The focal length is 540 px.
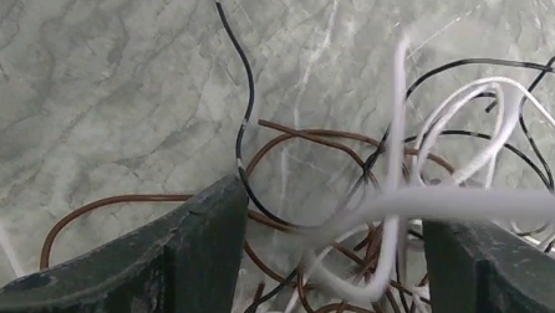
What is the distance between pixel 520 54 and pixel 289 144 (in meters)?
0.120

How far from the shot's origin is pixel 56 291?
7.8 cm

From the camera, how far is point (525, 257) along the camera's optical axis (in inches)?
3.41

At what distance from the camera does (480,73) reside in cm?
21.8

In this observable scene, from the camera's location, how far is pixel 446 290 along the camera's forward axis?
4.16 inches

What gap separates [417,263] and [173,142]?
3.88 inches

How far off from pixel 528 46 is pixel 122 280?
211mm

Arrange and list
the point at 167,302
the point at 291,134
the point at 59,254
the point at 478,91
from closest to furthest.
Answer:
1. the point at 167,302
2. the point at 59,254
3. the point at 291,134
4. the point at 478,91

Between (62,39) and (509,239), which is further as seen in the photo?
(62,39)

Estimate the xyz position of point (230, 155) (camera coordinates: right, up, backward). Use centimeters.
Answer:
(-1.4, 0.0, -17.8)

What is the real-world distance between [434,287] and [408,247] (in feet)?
0.258

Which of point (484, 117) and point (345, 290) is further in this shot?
point (484, 117)

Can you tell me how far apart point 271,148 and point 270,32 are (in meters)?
0.040

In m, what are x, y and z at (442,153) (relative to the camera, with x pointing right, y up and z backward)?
(0.066, 0.001, -0.207)

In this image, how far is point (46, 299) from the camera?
7.1 cm

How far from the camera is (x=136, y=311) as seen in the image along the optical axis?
0.079m

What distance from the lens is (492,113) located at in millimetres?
218

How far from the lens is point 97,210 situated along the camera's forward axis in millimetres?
164

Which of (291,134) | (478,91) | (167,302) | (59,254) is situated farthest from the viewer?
(478,91)

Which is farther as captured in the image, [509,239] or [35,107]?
[35,107]

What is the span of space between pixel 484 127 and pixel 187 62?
0.403 ft

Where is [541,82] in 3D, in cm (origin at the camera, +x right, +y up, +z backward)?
(12.1, 3.4, -22.9)

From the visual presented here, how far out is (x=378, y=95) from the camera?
19.9 cm
